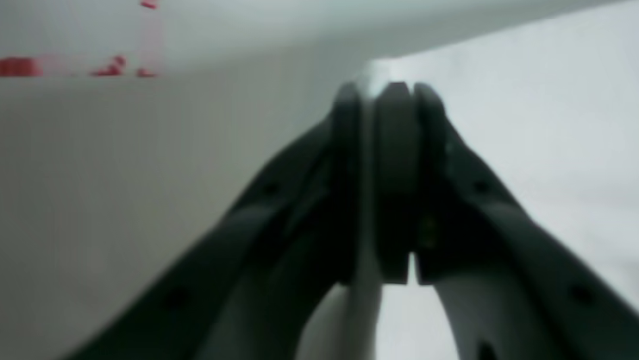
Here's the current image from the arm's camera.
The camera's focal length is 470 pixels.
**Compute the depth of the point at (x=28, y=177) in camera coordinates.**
Somewhere near 20.9 cm.

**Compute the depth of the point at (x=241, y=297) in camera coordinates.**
Somewhere near 7.0 cm.

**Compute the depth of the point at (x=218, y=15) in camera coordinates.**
Somewhere near 20.2 cm.

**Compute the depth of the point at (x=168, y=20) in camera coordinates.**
Somewhere near 20.4 cm.

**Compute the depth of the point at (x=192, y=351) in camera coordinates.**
Somewhere near 5.9 cm.

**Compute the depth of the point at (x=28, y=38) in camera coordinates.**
Somewhere near 20.9 cm.

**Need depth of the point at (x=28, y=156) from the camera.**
That's 20.9 cm.

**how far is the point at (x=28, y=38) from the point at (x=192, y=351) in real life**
They're about 20.0 cm apart.

